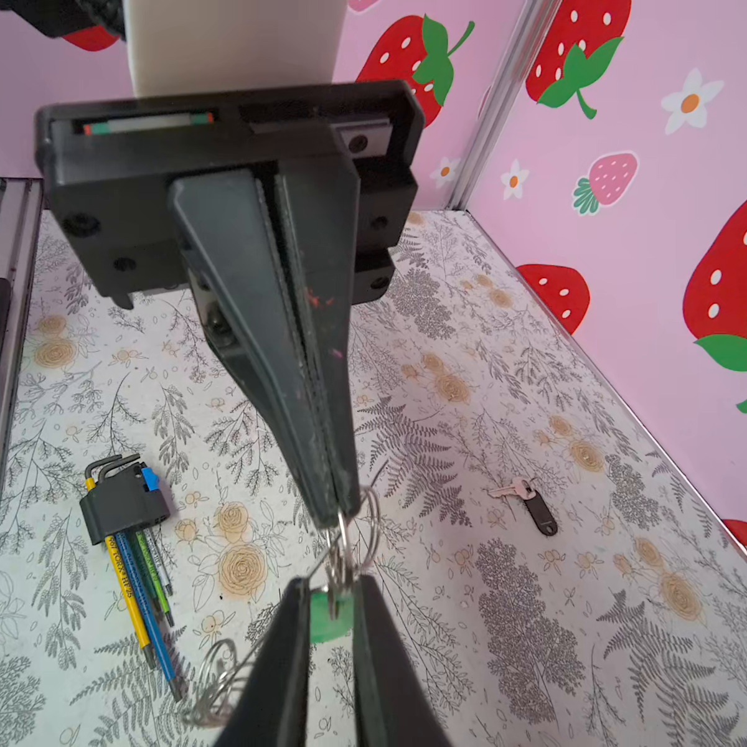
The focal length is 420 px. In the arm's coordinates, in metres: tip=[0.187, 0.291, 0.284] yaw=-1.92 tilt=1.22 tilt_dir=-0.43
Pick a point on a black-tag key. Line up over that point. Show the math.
Black-tag key: at (533, 508)
Spot straight below the gripper: (238, 720)
Offset right in the image ≈ 0.283 m
Offset up in the image ≈ 0.165 m
Image right, in the arm's axes = (cos(yaw), sin(yaw)) = (cos(-1.92), sin(-1.92)) = (-0.342, -0.940)
Image up, in the arm's axes = (-sin(yaw), cos(yaw)) = (0.940, -0.342)
Move = offset right × image right + offset up × image up = 0.283 × (-0.342, -0.940) + 0.165 × (0.940, -0.342) = (0.058, -0.322) m
Goal = tip + move = (0.187, 0.291) + (0.058, -0.322) = (0.245, -0.031) m
Distance to move = √(0.058² + (-0.322)²) = 0.327 m
Lined up to begin with (within 0.02 m)? 0.327 ≥ 0.02, so no
